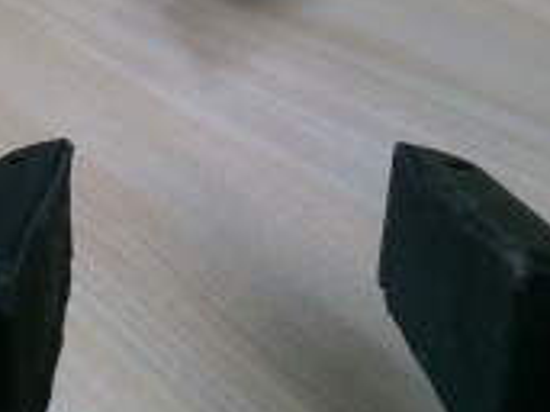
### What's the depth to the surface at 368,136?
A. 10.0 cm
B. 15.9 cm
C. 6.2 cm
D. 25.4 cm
B

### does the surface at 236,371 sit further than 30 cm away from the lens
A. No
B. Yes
A

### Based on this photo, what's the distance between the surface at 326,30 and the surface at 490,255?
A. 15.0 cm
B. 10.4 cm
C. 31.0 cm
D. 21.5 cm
B

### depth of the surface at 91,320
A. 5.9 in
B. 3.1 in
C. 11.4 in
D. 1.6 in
A

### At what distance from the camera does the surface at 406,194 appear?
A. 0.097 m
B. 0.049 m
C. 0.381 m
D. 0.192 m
A

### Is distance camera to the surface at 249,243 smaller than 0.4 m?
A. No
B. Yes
B

